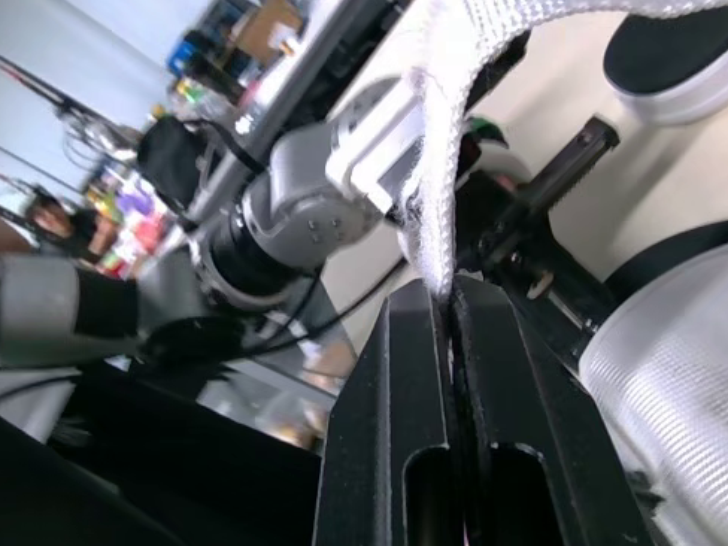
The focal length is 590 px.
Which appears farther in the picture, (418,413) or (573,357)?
(573,357)

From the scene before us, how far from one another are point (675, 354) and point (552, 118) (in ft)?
0.677

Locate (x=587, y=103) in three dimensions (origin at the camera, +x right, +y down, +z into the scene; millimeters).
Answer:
(124, -94, 314)

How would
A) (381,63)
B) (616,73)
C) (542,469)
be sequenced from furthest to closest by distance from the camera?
(381,63) → (616,73) → (542,469)

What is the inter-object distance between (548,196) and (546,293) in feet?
0.119

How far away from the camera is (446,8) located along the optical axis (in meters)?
0.095

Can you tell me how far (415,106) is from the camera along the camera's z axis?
18.0 cm

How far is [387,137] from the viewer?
0.185 metres

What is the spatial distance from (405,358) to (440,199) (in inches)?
1.15

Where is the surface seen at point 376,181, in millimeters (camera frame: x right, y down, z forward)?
(4, -29, 188)

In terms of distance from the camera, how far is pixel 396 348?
0.240 ft

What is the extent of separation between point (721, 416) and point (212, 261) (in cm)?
27.3

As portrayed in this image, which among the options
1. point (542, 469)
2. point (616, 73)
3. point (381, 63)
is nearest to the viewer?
point (542, 469)

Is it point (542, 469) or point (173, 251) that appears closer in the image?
point (542, 469)

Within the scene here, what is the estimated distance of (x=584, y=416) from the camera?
64 millimetres

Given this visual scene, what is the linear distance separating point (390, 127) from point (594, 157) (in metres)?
0.082

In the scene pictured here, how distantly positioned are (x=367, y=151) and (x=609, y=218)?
0.136 meters

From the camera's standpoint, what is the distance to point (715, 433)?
0.443 feet

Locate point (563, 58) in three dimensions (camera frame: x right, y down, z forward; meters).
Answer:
(0.125, -0.135, 0.356)

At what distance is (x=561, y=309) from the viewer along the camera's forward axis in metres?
0.211

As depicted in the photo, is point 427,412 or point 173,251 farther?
point 173,251

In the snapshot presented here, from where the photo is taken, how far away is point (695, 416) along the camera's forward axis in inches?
5.61

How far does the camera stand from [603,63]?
0.292m
